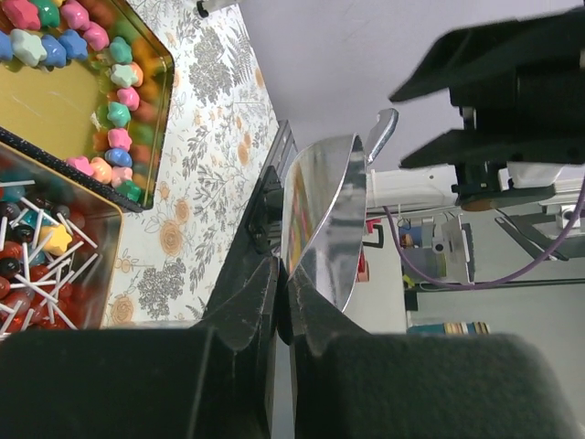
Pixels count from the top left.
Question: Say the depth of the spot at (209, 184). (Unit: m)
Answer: ~0.510 m.

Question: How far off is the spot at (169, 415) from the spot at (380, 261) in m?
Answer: ~3.023 m.

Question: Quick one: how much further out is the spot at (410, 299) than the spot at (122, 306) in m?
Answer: ~2.724 m.

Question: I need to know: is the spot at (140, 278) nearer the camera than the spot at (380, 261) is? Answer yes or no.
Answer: Yes.

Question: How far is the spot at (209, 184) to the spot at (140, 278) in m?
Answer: ~0.191 m.

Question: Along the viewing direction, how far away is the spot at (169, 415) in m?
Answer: ~0.029 m.

